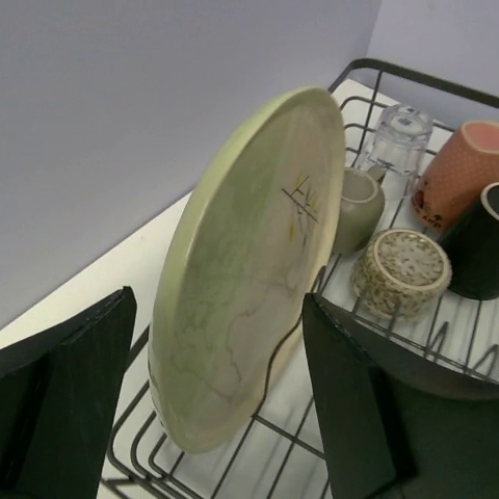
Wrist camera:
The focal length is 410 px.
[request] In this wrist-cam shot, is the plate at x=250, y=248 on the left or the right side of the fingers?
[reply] Right
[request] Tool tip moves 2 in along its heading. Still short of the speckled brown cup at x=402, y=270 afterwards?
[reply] Yes
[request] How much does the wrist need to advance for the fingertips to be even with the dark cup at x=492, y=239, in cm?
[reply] 11.8 cm
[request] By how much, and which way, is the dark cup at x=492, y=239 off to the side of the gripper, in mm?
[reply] Right 196 mm
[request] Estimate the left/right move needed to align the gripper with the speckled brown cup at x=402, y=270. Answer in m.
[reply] Right 0.133 m
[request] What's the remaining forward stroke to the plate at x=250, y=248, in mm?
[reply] 48 mm
